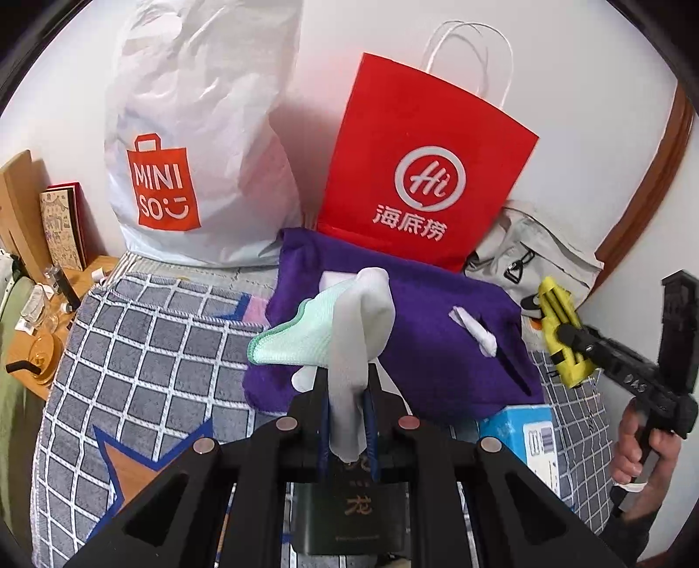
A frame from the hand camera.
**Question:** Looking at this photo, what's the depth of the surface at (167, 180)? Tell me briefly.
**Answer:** 0.179 m from the camera.

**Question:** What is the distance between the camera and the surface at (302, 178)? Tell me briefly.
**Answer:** About 0.364 m from the camera.

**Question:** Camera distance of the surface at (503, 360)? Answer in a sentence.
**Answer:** That's 0.331 m.

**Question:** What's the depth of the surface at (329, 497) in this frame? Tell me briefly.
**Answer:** Roughly 0.143 m.

